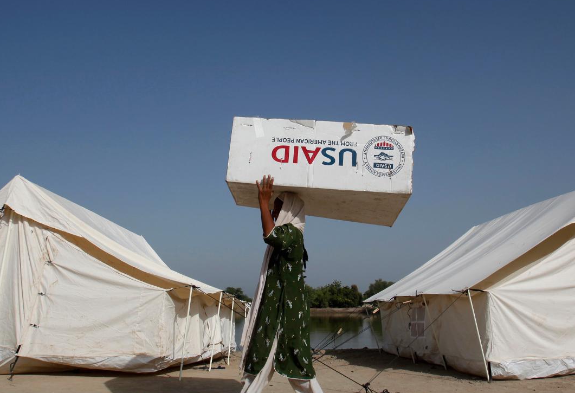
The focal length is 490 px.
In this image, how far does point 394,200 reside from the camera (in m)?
3.34

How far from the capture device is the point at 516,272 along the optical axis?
6265mm

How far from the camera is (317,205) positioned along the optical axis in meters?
3.62

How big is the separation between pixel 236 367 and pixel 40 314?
354 centimetres

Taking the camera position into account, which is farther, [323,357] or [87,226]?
[323,357]

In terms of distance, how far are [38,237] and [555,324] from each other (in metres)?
6.71

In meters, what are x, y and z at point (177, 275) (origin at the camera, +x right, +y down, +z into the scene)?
(-1.63, 1.18, 7.35)

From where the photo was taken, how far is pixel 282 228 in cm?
306

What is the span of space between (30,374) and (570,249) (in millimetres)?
7058

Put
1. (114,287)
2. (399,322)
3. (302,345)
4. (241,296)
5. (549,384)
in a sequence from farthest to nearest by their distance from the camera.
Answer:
(241,296), (399,322), (114,287), (549,384), (302,345)

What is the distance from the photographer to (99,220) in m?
8.73

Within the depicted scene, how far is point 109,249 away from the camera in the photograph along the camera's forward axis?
654 cm

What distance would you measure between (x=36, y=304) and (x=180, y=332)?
1849mm

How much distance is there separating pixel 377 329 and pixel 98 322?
1199 cm

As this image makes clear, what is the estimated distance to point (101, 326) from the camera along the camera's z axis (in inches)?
244

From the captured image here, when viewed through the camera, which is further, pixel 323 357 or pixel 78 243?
pixel 323 357

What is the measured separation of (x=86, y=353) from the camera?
606 centimetres

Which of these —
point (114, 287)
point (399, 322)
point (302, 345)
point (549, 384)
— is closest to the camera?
point (302, 345)

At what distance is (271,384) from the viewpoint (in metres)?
6.23

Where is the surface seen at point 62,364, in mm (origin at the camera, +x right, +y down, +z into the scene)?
(-2765, 2069, 6088)

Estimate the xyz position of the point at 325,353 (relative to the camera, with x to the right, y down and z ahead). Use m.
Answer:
(0.85, 3.51, 10.81)

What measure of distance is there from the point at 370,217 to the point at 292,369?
4.57ft

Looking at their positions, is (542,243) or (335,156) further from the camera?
(542,243)
